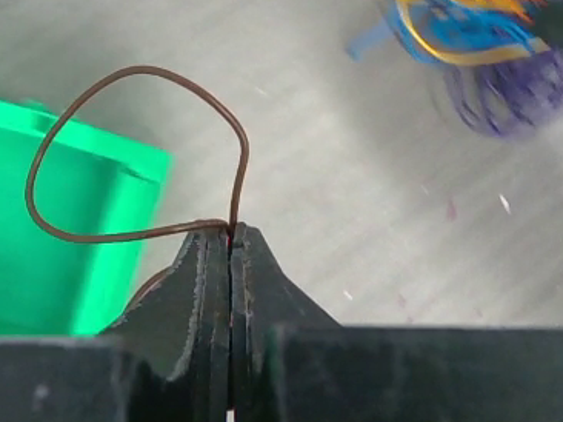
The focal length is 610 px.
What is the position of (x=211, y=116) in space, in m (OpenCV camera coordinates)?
(-0.038, -0.051, 0.324)

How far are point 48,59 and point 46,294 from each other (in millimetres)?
123

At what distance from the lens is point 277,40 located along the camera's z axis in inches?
12.87

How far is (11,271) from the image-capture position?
1.005 ft

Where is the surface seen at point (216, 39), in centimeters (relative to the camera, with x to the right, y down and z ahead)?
(-3.5, -9.3, 31.9)

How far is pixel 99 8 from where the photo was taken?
0.992 feet

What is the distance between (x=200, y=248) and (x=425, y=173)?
25.6 cm

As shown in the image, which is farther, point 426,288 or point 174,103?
point 426,288

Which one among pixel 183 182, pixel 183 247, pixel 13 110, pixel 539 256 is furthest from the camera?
pixel 539 256

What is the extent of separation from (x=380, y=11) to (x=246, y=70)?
84mm

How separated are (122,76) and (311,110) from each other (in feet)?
0.344

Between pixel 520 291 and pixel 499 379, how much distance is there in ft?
1.226

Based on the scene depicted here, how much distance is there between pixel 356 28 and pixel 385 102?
0.147 feet

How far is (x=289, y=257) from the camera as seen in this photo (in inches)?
13.56

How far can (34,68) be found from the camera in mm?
299

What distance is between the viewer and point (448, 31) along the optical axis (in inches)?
12.72

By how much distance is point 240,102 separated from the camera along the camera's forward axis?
1.071 feet

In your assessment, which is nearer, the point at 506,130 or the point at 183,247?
the point at 183,247

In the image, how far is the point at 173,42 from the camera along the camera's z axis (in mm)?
314

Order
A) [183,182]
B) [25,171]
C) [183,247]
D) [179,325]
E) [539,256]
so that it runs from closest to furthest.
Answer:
[179,325] < [183,247] < [25,171] < [183,182] < [539,256]

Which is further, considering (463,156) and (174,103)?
(463,156)

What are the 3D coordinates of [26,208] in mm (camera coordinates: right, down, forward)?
(-131, -1, 304)

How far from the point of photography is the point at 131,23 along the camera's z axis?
0.307 m
